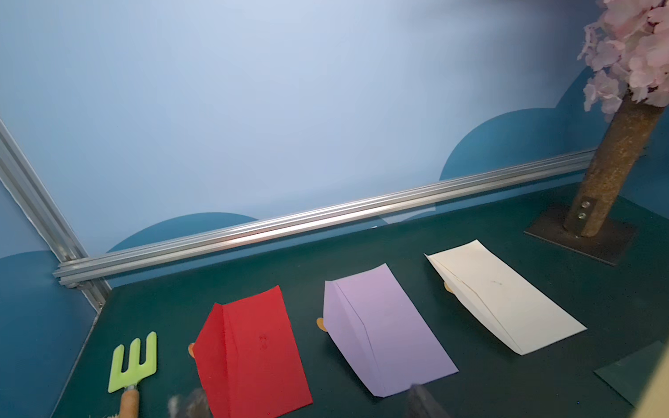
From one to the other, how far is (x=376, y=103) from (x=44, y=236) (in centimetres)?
63.0

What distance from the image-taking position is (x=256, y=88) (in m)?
0.495

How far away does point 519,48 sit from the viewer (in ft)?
1.903

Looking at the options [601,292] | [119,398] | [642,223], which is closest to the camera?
[119,398]

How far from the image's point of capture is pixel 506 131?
0.657 m

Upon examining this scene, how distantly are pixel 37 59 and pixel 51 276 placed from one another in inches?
12.97

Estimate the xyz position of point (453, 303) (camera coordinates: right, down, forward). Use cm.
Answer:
(18.7, 14.4, 49.1)

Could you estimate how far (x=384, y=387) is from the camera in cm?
38.9

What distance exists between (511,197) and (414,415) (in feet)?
2.431

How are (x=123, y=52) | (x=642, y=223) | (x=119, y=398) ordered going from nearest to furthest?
1. (x=119, y=398)
2. (x=123, y=52)
3. (x=642, y=223)

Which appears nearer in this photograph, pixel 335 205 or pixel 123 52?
pixel 123 52

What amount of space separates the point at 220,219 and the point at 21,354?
1.157ft

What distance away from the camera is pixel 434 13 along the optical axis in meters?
0.515

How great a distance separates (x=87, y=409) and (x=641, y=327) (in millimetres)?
786

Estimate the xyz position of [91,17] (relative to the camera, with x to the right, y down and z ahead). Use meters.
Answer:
(-0.339, -0.249, 0.394)

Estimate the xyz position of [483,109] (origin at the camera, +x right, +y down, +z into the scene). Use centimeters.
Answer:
(28.6, -17.9, 61.9)

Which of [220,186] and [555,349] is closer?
[555,349]

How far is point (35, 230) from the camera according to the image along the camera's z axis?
462 millimetres

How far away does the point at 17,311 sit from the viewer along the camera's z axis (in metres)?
0.399

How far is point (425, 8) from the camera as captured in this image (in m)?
0.509

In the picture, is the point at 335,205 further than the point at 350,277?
Yes

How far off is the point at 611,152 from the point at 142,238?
2.736 ft

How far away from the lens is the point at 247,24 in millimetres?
450
